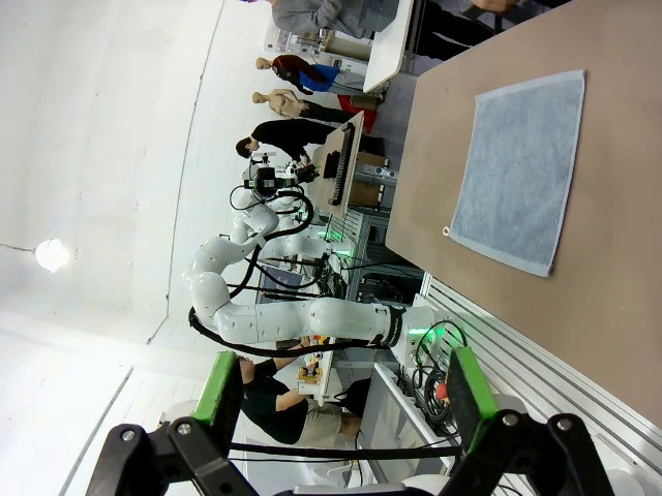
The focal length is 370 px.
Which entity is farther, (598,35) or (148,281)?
(148,281)

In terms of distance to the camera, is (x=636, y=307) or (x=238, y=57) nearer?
(x=636, y=307)

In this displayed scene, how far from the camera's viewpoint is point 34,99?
4276 mm

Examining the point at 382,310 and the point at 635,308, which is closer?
the point at 635,308

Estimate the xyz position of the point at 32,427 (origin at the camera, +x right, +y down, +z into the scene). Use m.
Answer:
(-2.738, 1.571, 2.348)

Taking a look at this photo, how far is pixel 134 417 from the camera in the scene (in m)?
3.012

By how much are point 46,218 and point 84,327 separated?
1940 millimetres

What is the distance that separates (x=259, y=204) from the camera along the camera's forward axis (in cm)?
123.4

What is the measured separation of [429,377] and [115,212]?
537.5cm

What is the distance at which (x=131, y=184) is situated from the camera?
16.129ft

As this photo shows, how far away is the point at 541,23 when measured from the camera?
0.548m

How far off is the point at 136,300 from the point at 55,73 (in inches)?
155.85

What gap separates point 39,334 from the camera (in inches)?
152.87

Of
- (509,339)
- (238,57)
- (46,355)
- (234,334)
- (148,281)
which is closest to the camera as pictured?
(509,339)

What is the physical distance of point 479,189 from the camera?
0.744 meters

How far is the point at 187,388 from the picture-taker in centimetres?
373.7

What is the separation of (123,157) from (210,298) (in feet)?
16.213

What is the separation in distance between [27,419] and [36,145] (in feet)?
14.091

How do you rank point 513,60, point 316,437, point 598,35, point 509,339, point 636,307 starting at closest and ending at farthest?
point 636,307
point 598,35
point 513,60
point 509,339
point 316,437

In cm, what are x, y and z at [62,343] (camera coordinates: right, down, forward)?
(-348.0, 114.0, 385.4)

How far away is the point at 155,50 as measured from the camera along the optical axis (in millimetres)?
4560

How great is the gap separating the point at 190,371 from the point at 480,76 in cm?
426.6

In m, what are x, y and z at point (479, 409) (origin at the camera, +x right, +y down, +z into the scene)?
(0.042, 0.045, 0.097)
